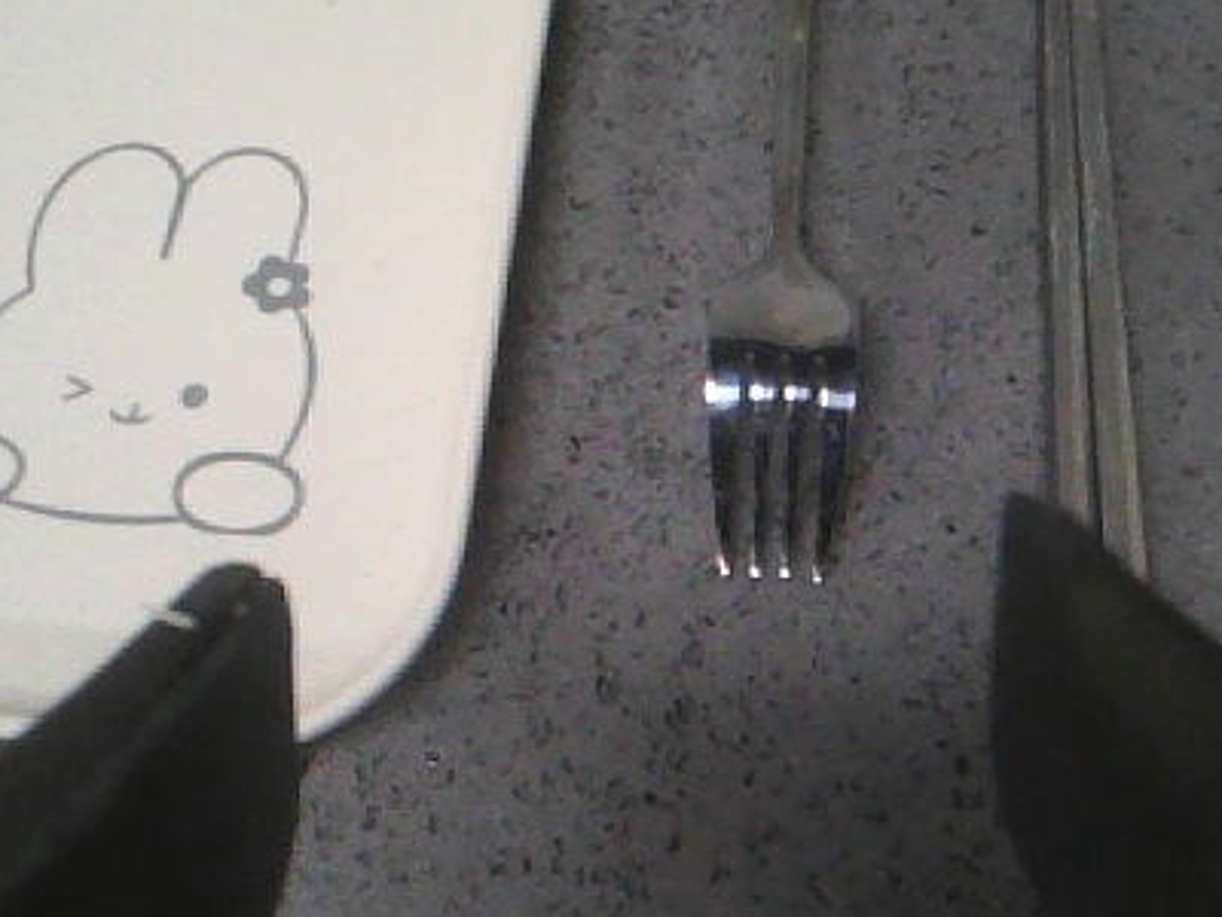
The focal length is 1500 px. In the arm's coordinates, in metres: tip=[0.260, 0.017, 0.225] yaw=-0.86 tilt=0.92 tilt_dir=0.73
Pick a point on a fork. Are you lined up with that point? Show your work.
Fork: at (777, 389)
Spot straight below the gripper: (688, 902)
Offset right in the picture ≈ 0.018 m
Offset up in the picture ≈ 0.074 m
Picture right, in the arm's axes = (cos(yaw), sin(yaw)) = (cos(-0.86), sin(-0.86)) = (0.652, -0.758)
Picture up, in the arm's axes = (-sin(yaw), cos(yaw)) = (0.758, 0.652)
Move = offset right * picture right + offset up * picture up = 0.018 * (0.652, -0.758) + 0.074 * (0.758, 0.652) = (0.068, 0.035) m
Target = tip + move = (0.260, 0.017) + (0.068, 0.035) = (0.328, 0.052) m
Length of the move = sqrt(0.068^2 + 0.035^2) = 0.076 m
Lined up (within 0.02 m)? 0.076 >= 0.02, so no
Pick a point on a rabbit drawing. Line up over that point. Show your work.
Rabbit drawing: at (139, 389)
Spot straight below the gripper: (688, 902)
Offset right in the picture ≈ -0.087 m
Offset up in the picture ≈ 0.079 m
Picture right, in the arm's axes = (cos(yaw), sin(yaw)) = (cos(-0.86), sin(-0.86)) = (0.652, -0.758)
Picture up, in the arm's axes = (-sin(yaw), cos(yaw)) = (0.758, 0.652)
Move = offset right * picture right + offset up * picture up = -0.087 * (0.652, -0.758) + 0.079 * (0.758, 0.652) = (0.003, 0.117) m
Target = tip + move = (0.260, 0.017) + (0.003, 0.117) = (0.263, 0.134) m
Length of the move = sqrt(0.003^2 + 0.117^2) = 0.117 m
Already lined up (within 0.02 m)? 0.117 >= 0.02, so no
